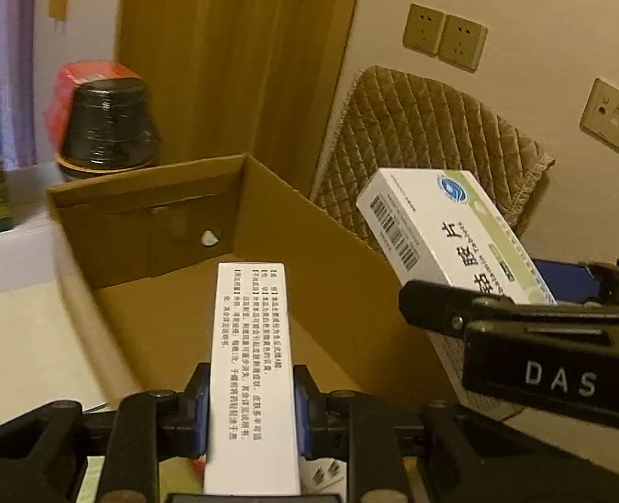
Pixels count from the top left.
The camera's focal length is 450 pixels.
Input: Please compute the straight-line distance between the narrow white medicine box at x=253, y=364 and the open cardboard carton at x=323, y=256. Reply in plain English.
Output: I'd say 27.5 centimeters.
Input: Please compute the straight-line distance between the spot at x=266, y=475 and the spot at x=612, y=74. Reply in plain English.
Output: I'd say 72.8 centimeters.
Input: Please compute the straight-line distance between the spot at x=603, y=296 and the spot at x=164, y=42. Reply in plain English.
Output: I'd say 68.1 centimeters.
Input: Please compute the straight-line distance between the spot at x=241, y=25 and the spot at x=202, y=11. Reply in plain English.
Output: I'd say 8.3 centimeters.
Input: What distance separates the narrow white medicine box at x=253, y=364 from the camera? Reply in plain English.
Output: 13.2 centimeters from the camera.
Input: The spot at x=603, y=296 and the open cardboard carton at x=323, y=256: which of them is farther from the lens? Reply in plain English.
Output: The open cardboard carton at x=323, y=256, it's more distant.
Input: Which sits in front relative to the camera, the spot at x=266, y=475 or the spot at x=285, y=189? Reply in plain English.
Output: The nearer one is the spot at x=266, y=475.
Input: Say the depth of the spot at x=241, y=25. Reply in plain English.
Output: It's 70.3 centimeters away.
